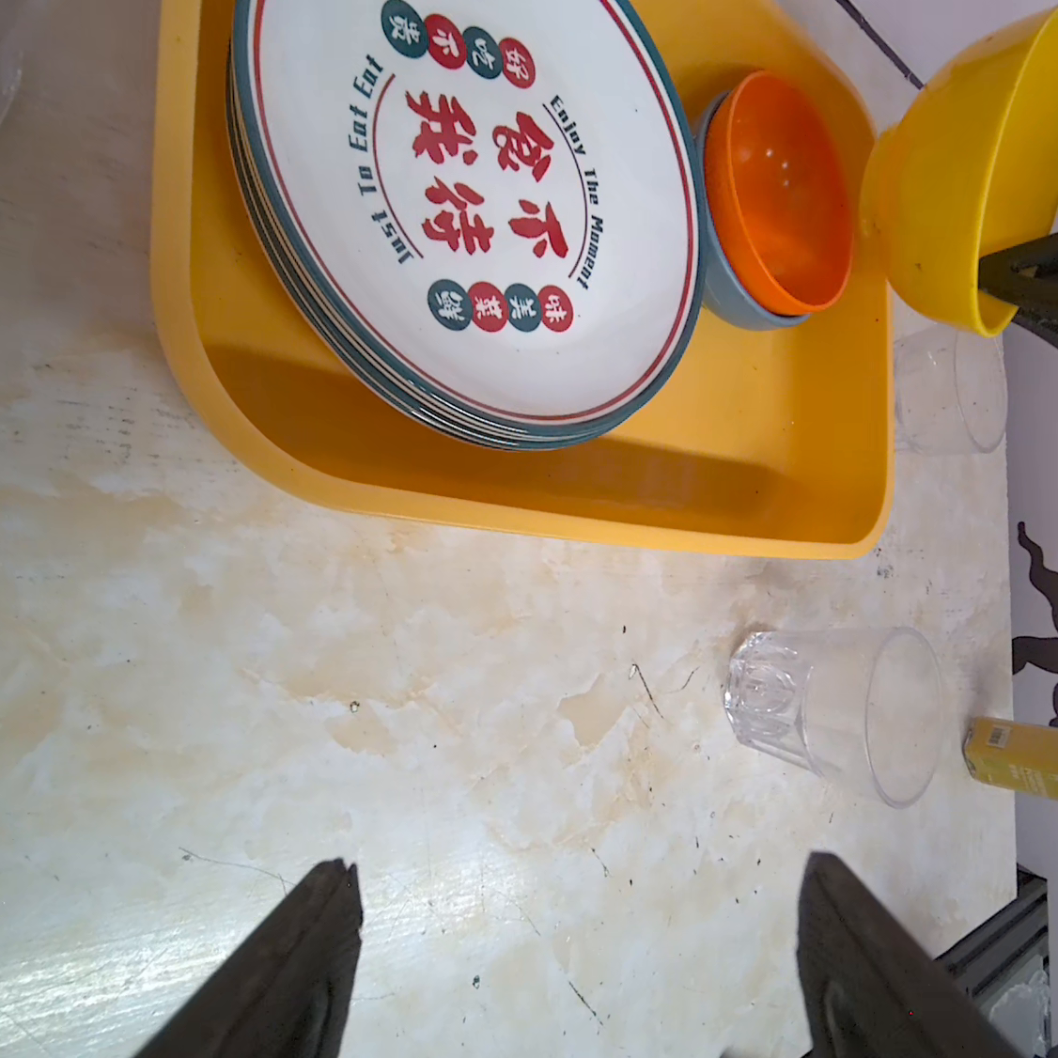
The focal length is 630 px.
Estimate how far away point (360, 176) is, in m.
0.219
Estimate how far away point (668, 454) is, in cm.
34.3
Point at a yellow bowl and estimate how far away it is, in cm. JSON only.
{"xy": [966, 170], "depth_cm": 23.0}
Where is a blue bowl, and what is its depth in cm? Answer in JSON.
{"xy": [727, 299], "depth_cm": 32.9}
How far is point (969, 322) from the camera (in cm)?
26.5
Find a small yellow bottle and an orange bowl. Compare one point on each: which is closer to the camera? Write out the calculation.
Small yellow bottle: pixel (1022, 757), depth ≈ 52.6 cm
Orange bowl: pixel (778, 197), depth ≈ 34.5 cm
Comparison: 34.5 < 52.6
Closer: orange bowl
